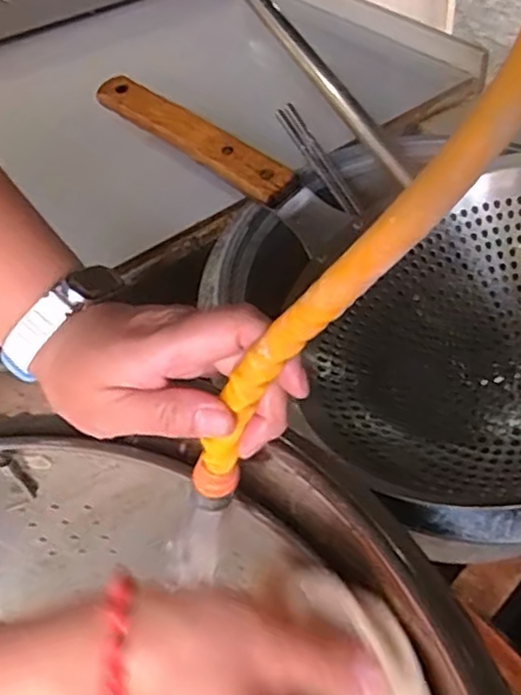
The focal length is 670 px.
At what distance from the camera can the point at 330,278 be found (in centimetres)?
24.7

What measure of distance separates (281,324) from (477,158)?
0.389ft

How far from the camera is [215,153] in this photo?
21.61 inches

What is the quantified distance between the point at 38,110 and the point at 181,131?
0.303 metres

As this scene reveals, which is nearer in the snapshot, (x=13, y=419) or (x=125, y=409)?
(x=125, y=409)

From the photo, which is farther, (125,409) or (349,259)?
(125,409)

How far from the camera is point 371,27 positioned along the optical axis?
0.805m

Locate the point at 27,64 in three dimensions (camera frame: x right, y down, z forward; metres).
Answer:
(-0.284, -0.346, 0.806)

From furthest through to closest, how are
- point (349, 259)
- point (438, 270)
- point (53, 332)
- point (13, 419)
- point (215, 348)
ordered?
point (438, 270)
point (13, 419)
point (53, 332)
point (215, 348)
point (349, 259)

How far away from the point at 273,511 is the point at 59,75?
0.642 m

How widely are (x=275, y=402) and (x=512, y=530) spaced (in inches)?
5.88

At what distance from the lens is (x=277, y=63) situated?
2.513 ft

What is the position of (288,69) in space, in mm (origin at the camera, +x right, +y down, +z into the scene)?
(32, -329, 753)

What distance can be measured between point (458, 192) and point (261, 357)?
0.418 feet

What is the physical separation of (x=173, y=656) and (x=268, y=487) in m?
0.109

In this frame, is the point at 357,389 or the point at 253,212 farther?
the point at 253,212

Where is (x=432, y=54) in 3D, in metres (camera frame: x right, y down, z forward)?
(0.207, -0.352, 0.747)

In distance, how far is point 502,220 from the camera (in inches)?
20.02

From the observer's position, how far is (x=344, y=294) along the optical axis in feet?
0.813

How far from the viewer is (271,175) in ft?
1.737

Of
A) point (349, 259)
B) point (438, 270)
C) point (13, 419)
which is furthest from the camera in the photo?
point (438, 270)

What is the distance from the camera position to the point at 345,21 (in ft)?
2.736

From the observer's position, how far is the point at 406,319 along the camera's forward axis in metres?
0.507
